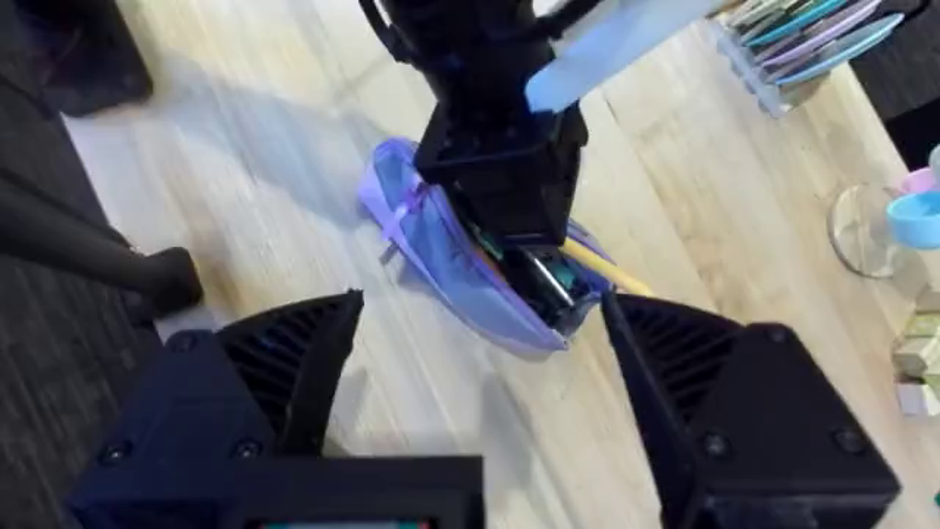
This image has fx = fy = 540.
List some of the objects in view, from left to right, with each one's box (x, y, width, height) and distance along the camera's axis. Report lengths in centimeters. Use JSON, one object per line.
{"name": "purple pencil case", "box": [358, 138, 254, 213], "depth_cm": 40.5}
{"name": "dish rack", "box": [708, 15, 122, 104], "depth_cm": 57.2}
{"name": "colored plate", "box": [761, 0, 122, 66], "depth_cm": 49.8}
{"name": "colored plate", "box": [774, 13, 131, 72], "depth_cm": 49.4}
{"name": "clear round glass", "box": [828, 184, 86, 94], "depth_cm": 57.2}

